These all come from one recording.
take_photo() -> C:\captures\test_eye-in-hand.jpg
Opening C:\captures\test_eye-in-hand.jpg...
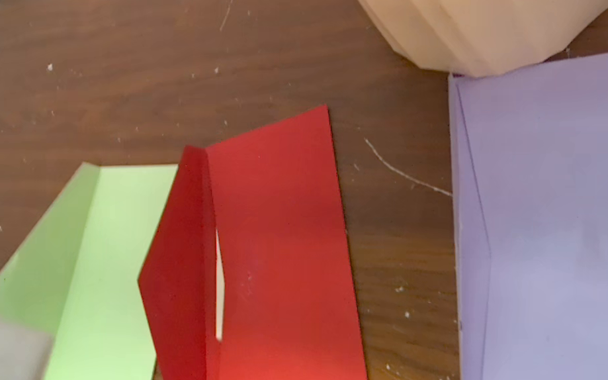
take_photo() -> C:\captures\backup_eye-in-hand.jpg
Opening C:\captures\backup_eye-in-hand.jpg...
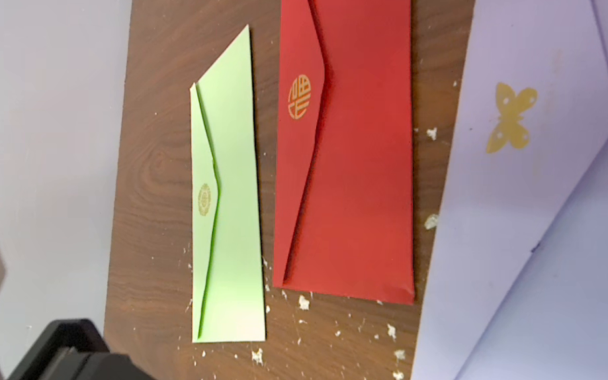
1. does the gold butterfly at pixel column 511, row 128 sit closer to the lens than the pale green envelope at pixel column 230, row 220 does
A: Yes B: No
A
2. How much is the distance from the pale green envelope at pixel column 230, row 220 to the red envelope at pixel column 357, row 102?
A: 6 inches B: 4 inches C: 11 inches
A
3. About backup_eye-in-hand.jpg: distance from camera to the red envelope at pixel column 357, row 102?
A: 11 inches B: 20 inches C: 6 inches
A
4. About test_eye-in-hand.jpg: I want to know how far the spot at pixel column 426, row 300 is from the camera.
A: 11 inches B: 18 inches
A
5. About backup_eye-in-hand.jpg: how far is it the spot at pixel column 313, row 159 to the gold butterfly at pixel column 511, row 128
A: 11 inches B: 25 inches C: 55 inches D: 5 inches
D
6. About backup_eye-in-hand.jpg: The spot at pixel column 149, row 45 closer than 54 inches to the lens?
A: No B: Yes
B
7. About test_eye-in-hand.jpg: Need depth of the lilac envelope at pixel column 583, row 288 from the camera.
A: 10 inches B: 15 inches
A
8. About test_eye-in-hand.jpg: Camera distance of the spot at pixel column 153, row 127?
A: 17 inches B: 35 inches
A
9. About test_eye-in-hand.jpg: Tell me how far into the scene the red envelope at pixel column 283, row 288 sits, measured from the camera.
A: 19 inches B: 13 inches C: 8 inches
B
